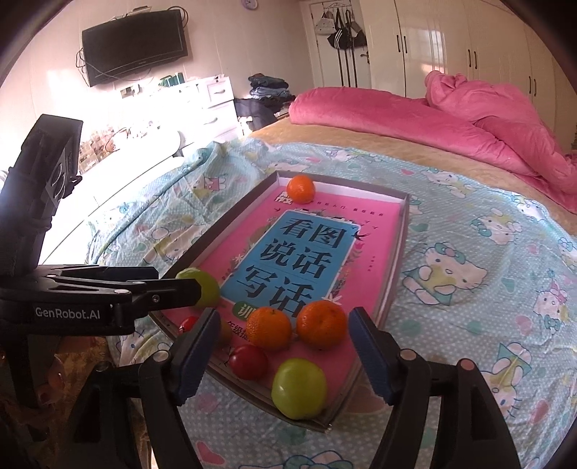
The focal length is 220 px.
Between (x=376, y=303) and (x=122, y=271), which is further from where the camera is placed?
(x=376, y=303)

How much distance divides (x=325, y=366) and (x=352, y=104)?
2.604ft

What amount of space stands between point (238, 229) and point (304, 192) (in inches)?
4.35

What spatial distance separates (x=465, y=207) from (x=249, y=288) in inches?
14.94

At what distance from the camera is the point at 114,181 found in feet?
2.81

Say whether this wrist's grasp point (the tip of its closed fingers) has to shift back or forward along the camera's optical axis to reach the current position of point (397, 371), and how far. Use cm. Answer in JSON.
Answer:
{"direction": "back", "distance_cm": 6.3}

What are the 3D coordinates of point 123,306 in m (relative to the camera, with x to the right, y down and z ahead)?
(-0.069, 0.023, 0.074)

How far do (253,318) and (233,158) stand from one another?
17.46 inches

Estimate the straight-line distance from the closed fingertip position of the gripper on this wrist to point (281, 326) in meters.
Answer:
0.05

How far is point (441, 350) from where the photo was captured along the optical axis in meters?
0.15

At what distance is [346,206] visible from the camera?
31.2cm

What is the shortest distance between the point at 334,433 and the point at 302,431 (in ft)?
0.08

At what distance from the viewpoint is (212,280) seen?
0.22 metres

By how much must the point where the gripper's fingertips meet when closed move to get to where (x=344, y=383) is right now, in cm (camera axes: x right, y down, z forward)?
(4.6, 6.9, 2.3)

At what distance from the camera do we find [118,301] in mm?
73

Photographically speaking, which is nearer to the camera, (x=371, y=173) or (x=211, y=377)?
(x=211, y=377)

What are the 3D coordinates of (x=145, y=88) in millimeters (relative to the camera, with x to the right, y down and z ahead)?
(-953, -1109, 953)

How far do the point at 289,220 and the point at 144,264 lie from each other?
8.89 inches

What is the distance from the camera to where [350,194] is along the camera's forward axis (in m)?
0.32

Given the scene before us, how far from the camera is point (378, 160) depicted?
0.43 metres

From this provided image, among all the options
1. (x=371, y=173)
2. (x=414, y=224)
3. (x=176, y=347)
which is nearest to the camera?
(x=176, y=347)

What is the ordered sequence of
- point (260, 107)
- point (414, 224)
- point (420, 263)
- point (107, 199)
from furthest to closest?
point (260, 107) → point (107, 199) → point (414, 224) → point (420, 263)

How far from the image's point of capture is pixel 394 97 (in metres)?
0.65

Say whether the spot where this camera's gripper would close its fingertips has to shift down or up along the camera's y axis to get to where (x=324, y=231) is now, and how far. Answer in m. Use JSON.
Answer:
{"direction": "up", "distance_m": 0.063}

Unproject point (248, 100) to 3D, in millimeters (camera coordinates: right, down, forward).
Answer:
(-302, -1229, 1462)

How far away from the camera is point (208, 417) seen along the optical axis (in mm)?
146
